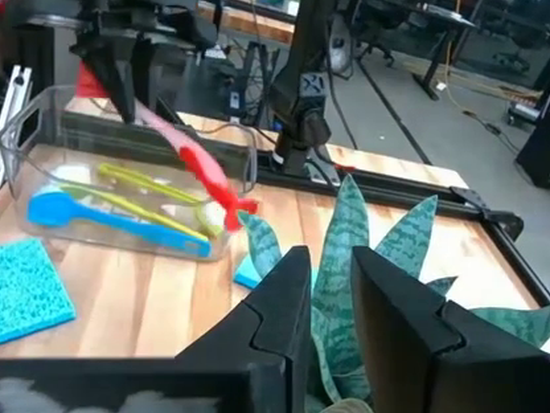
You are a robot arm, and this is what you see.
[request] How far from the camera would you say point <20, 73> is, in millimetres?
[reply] 538
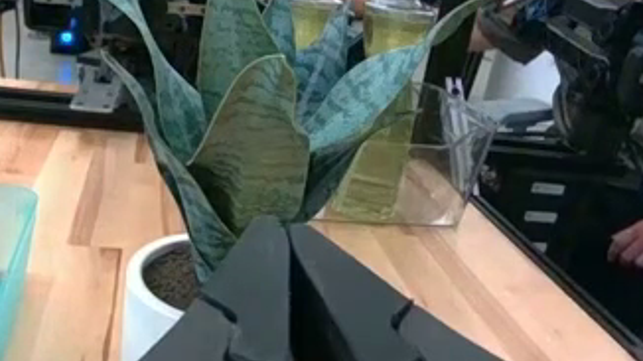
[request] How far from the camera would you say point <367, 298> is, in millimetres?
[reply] 78
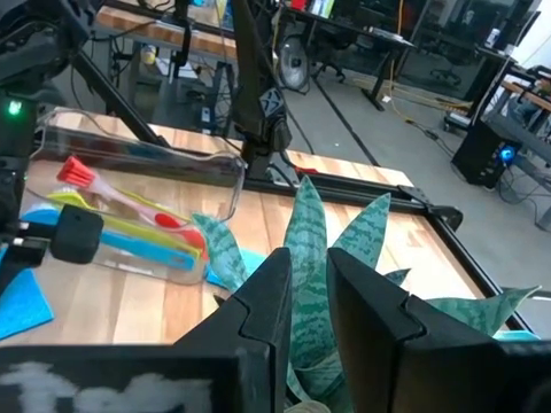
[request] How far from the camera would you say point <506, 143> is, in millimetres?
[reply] 3159
